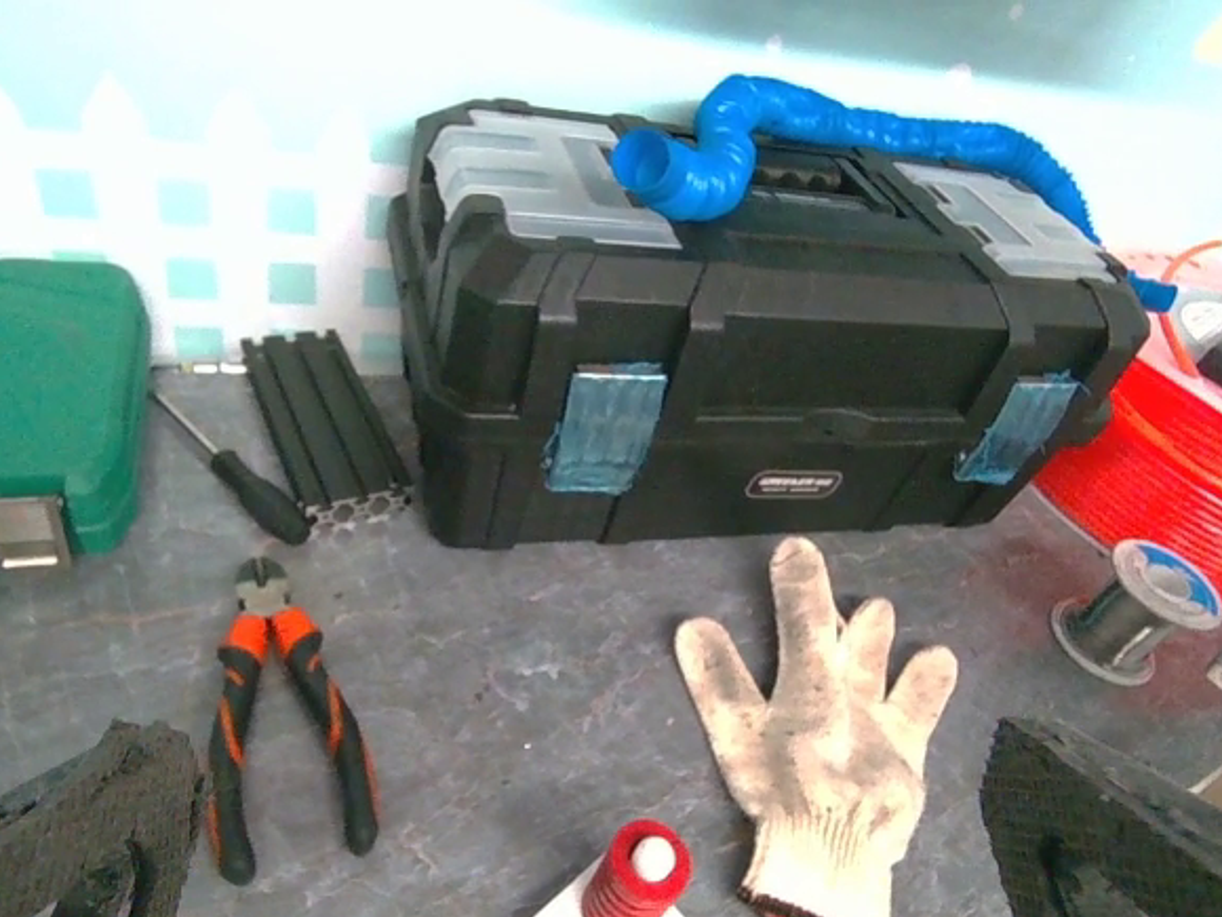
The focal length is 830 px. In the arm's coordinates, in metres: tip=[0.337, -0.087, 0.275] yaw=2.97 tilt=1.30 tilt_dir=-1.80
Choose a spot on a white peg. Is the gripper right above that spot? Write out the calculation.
White peg: at (652, 856)
Where the gripper would land: below the picture
Offset right in the picture ≈ 0.043 m
Offset up in the picture ≈ 0.092 m
Picture right, in the arm's axes = (cos(yaw), sin(yaw)) = (cos(2.97), sin(2.97)) = (-0.985, 0.171)
Picture up, in the arm's axes = (-sin(yaw), cos(yaw)) = (-0.171, -0.985)
Move = offset right × picture right + offset up × picture up = 0.043 × (-0.985, 0.171) + 0.092 × (-0.171, -0.985) = (-0.058, -0.083) m
Goal = tip + move = (0.337, -0.087) + (-0.058, -0.083) = (0.279, -0.170) m
Length of the move = √((-0.058)² + (-0.083)²) = 0.101 m
Lined up (within 0.02 m)? 0.101 ≥ 0.02, so no
